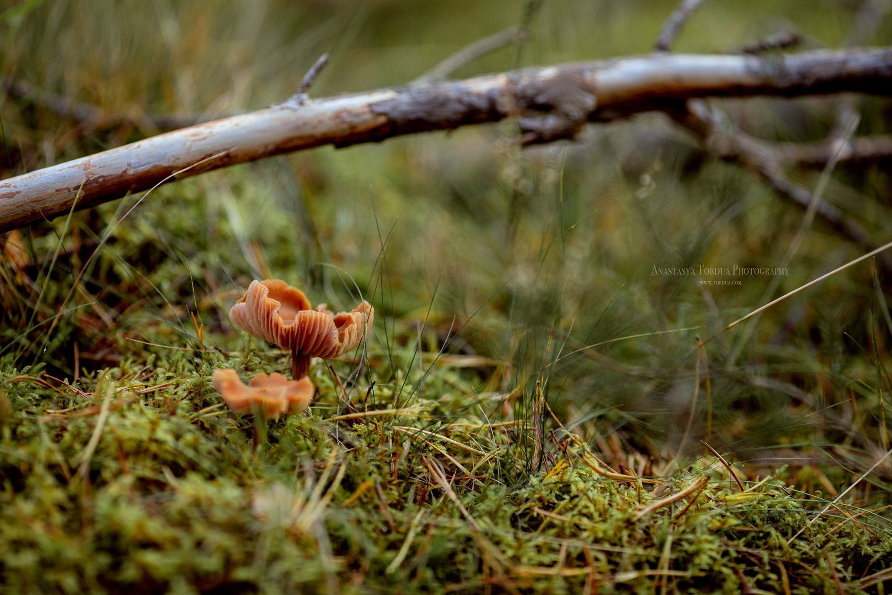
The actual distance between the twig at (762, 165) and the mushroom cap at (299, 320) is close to 9.7 inches.
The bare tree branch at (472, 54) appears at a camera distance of 11.1 inches.
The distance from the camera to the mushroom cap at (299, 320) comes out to 7.0 inches.
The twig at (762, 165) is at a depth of 12.2 inches.
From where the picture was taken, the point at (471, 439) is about 7.8 inches away.
